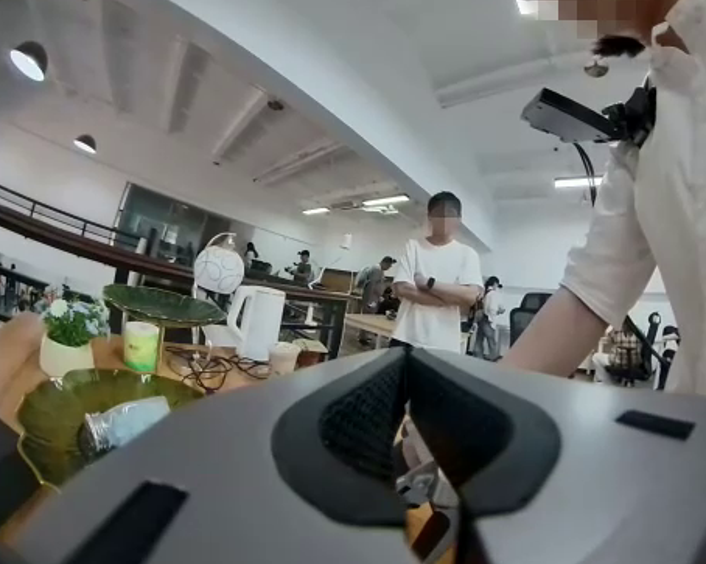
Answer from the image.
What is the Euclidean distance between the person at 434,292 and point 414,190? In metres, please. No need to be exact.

1.5

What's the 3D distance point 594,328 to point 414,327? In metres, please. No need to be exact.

1.0

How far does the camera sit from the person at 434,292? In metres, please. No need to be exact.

1.1

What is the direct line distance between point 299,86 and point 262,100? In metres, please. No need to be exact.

2.4

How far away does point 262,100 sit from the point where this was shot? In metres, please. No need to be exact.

2.8

